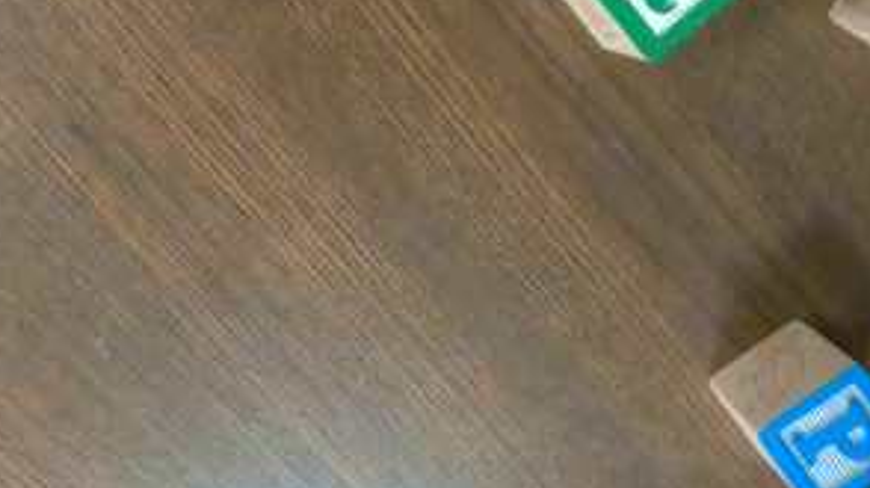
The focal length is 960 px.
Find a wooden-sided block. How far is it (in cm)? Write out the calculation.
Location: (809, 406)
Opposite edges: (763, 455), (863, 371)
Apparent span = √((863 - 763)² + (455 - 371)²) = 131 px
Physical span ≈ 3.1 cm
Depth = focal length · physical span / apparent span = 960 · 3.1 / 131 = 22.7 cm
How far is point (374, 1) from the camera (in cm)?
23.6
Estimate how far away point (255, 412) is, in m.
0.261
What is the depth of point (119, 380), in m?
0.259
